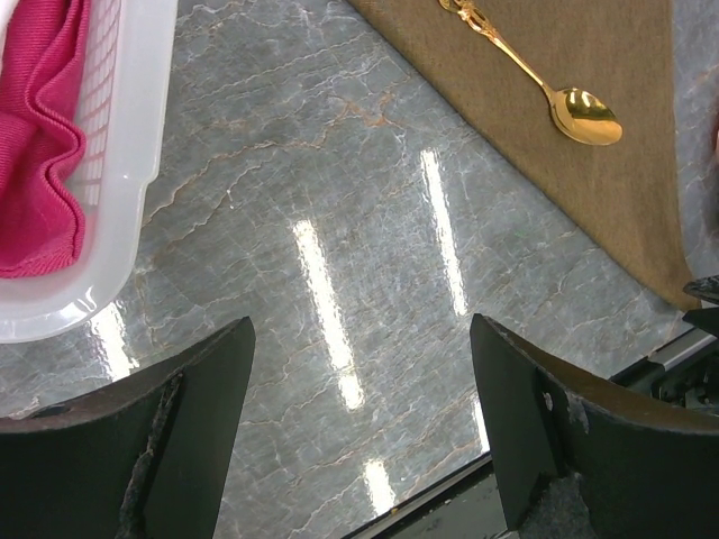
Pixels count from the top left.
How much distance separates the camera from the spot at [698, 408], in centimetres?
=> 52.0 cm
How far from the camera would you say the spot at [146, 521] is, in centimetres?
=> 7.6 cm
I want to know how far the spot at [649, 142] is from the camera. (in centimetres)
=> 43.3 cm
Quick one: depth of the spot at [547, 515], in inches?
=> 3.4 in
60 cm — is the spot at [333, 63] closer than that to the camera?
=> yes
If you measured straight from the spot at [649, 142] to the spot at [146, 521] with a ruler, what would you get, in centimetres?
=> 51.1 cm
